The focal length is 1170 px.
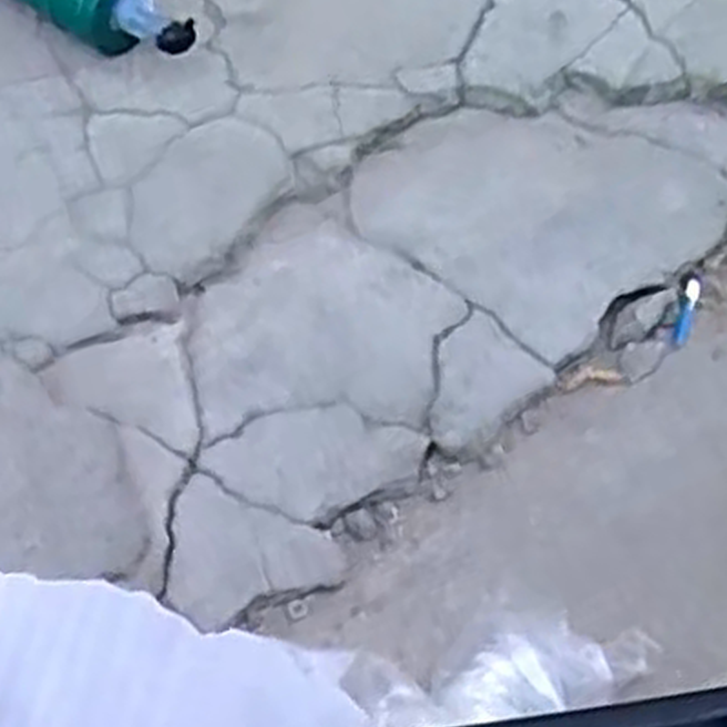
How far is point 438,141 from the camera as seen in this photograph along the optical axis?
70.7 cm

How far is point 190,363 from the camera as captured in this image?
1.988 ft

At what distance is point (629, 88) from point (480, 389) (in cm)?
23.5

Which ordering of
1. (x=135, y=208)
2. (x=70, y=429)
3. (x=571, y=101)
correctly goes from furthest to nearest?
(x=571, y=101)
(x=135, y=208)
(x=70, y=429)

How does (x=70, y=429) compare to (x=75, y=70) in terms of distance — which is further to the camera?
(x=75, y=70)

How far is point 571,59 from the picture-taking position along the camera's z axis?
2.408ft

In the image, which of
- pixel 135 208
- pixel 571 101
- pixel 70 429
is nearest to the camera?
pixel 70 429

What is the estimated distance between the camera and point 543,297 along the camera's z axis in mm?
646

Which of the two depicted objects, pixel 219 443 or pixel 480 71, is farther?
pixel 480 71

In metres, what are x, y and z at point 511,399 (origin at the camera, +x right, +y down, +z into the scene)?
(0.076, 0.019, 0.611)

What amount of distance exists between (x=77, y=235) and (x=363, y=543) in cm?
23.3

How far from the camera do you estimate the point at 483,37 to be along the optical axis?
2.404 ft

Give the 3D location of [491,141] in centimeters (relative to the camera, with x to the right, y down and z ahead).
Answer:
(7.6, -13.2, 71.1)

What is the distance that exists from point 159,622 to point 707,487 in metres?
0.296

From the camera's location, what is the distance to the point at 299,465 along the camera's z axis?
1.906 feet

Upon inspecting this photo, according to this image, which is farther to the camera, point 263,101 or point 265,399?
point 263,101

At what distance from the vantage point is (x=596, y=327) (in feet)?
2.098

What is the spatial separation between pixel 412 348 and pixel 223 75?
0.221m

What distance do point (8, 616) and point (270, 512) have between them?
0.452ft

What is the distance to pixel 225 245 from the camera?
2.115ft

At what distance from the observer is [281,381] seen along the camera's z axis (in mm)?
606

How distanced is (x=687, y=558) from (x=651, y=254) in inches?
7.20

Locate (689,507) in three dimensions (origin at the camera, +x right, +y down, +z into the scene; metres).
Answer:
(0.160, 0.071, 0.580)
